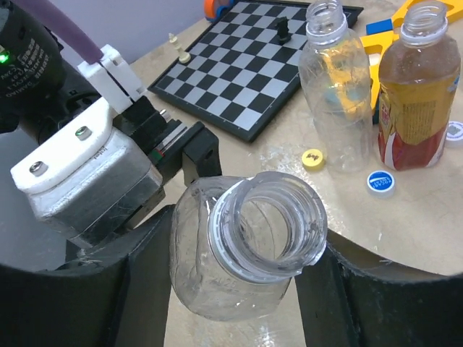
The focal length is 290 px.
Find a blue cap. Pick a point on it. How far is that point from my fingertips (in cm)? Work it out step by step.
Where the fingertips would meet: pixel (234, 212), depth ≈ 14.9 cm
Blue cap: pixel (380, 181), depth ≈ 32.9 cm
Forward = object depth − fingertip depth = 32.9 − 14.9 = 18.0 cm
Right of the fingertips ≈ 16.7 cm
Down from the fingertips ≈ -1.3 cm
Straight-line distance = √(forward² + right² + down²) = √(18.0² + 16.7² + (-1.3)²) = 24.6 cm
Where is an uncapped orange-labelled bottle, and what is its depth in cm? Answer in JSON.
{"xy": [419, 101], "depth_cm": 24.3}
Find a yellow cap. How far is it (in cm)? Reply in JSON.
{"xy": [312, 156], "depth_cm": 38.4}
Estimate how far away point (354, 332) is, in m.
0.068
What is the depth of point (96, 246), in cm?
11.1
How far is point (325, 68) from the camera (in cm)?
24.0
